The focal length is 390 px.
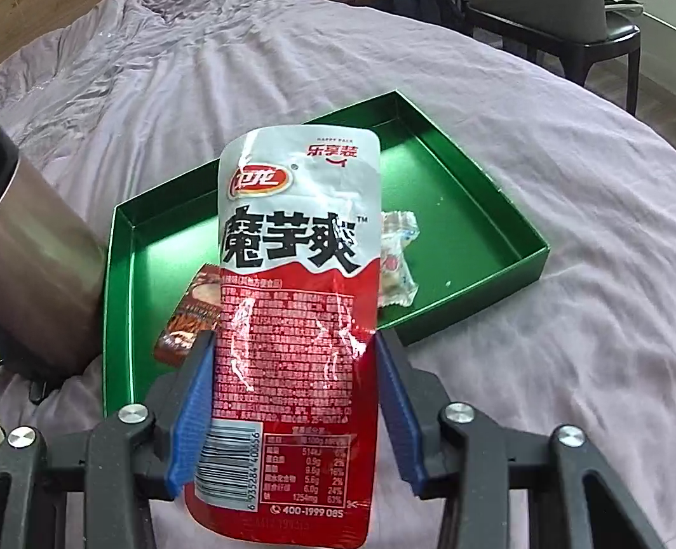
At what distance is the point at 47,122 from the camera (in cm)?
54.8

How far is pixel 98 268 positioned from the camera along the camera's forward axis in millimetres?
274

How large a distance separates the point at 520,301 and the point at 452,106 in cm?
21.8

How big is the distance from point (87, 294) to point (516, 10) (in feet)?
3.407

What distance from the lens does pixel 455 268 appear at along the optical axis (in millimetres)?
259

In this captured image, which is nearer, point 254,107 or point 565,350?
point 565,350

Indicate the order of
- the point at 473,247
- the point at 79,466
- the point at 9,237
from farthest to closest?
the point at 473,247 → the point at 9,237 → the point at 79,466

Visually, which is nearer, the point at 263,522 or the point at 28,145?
the point at 263,522

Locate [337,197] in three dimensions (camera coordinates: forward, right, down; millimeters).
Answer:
(126, 0, -25)

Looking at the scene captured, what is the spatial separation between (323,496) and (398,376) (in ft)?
0.145

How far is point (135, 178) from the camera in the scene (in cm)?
38.8

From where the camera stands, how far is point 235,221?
0.120 m

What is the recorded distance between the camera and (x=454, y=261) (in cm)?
26.2

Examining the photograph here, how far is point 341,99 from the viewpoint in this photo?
396 mm

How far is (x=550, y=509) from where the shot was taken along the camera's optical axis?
0.196ft

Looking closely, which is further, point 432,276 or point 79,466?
point 432,276

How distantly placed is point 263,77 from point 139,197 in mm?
247

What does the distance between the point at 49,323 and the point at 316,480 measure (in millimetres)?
241

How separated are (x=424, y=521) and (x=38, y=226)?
29.4cm

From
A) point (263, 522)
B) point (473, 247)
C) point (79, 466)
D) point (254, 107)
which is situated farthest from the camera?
point (254, 107)

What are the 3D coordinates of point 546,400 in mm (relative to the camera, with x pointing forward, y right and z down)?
(189, 117, 72)

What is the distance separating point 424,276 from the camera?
0.259 metres

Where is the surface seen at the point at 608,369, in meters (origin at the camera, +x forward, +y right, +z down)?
(0.187, 0.162, 0.059)
